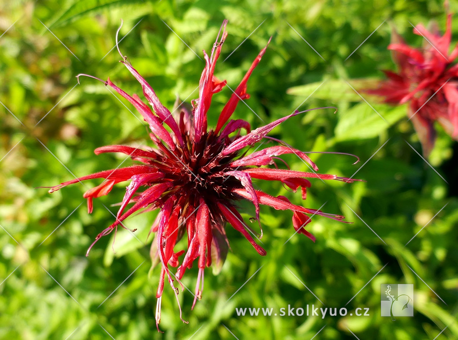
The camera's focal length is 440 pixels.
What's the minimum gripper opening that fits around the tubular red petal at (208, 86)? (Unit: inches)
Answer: 0.2 inches.
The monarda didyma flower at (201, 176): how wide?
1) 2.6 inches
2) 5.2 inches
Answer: 1) 2.6 inches
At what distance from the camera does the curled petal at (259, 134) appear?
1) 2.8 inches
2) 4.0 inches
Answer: 2) 4.0 inches
